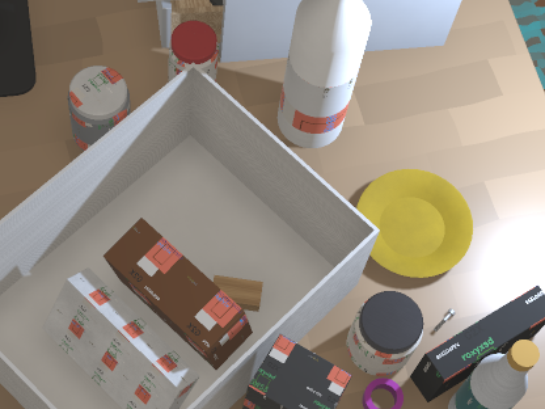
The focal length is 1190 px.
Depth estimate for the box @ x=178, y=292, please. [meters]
1.35
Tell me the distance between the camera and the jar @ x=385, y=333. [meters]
1.37
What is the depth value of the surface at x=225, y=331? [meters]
1.33
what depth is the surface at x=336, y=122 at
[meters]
1.53
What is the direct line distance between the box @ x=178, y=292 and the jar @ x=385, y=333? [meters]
0.24
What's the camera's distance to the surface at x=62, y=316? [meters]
1.38
